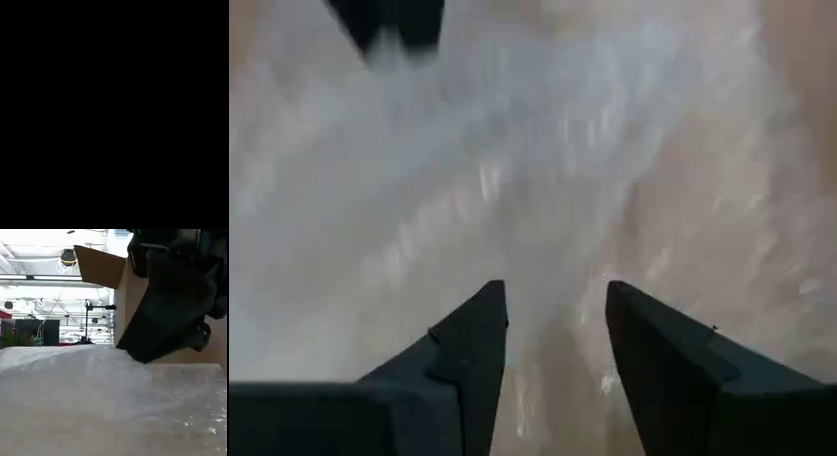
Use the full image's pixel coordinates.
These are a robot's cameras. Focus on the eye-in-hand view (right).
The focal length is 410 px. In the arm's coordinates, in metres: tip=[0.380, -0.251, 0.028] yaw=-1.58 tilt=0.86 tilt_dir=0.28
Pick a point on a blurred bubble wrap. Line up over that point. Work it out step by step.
Blurred bubble wrap: at (497, 166)
Where the gripper would land: (582, 327)
Gap right in the picture ≈ -0.030 m
Gap up in the picture ≈ 0.067 m
Picture right, in the arm's axes = (cos(yaw), sin(yaw)) = (cos(-1.58), sin(-1.58)) = (-0.009, -1.000)
Picture up, in the arm's axes = (-sin(yaw), cos(yaw)) = (1.000, -0.009)
Move = gap right * picture right + gap up * picture up = -0.030 * (-0.009, -1.000) + 0.067 * (1.000, -0.009) = (0.067, 0.029) m
New position = tip + move = (0.380, -0.251) + (0.067, 0.029) = (0.447, -0.222) m
Length of the move = sqrt(0.067^2 + 0.029^2) = 0.073 m
Lined up before moving (within 0.02 m)? 0.073 >= 0.02, so no
